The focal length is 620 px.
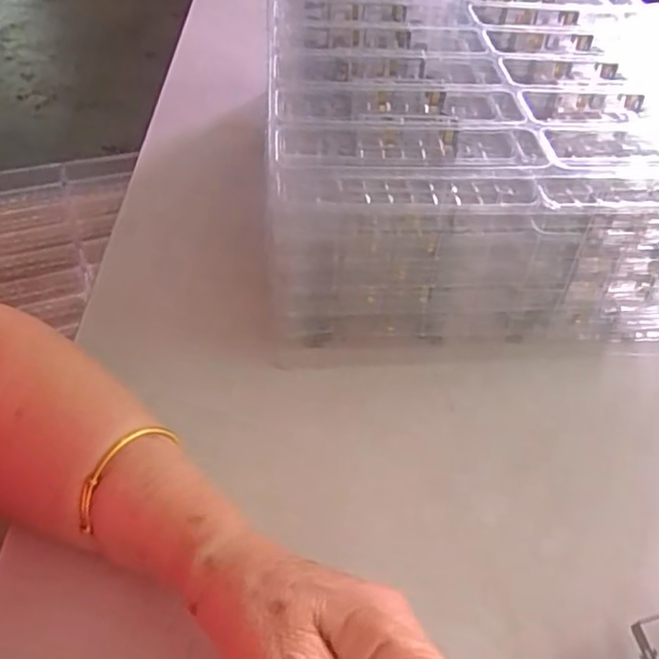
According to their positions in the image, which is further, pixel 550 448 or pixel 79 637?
pixel 550 448

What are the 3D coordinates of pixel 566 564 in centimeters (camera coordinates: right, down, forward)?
(14.3, 14.1, 36.6)

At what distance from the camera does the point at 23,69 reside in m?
2.342

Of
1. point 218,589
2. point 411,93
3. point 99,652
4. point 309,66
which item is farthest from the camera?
point 309,66

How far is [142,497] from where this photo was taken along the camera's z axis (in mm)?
311

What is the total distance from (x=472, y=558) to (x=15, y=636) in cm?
24.9

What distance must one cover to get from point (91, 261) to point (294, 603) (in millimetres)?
755

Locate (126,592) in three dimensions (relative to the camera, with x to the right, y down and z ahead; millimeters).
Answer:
(-106, 139, 340)

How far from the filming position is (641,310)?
1.526ft

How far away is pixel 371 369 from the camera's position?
1.504 ft

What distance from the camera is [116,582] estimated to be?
0.343 metres

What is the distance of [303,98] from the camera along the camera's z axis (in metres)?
0.471

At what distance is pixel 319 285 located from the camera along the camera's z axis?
0.422 metres

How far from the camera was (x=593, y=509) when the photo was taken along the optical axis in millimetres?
389

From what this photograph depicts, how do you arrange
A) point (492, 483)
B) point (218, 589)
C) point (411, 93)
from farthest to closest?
point (411, 93) → point (492, 483) → point (218, 589)

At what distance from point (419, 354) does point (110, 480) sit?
0.790ft

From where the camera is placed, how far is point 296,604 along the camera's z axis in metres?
0.254

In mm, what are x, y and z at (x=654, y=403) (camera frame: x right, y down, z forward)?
(240, 54, 443)

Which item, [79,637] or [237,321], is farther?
[237,321]

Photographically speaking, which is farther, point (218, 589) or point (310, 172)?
point (310, 172)

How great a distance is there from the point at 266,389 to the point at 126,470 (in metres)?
0.139

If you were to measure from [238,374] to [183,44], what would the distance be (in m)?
0.558

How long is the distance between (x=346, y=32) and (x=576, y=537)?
16.80 inches
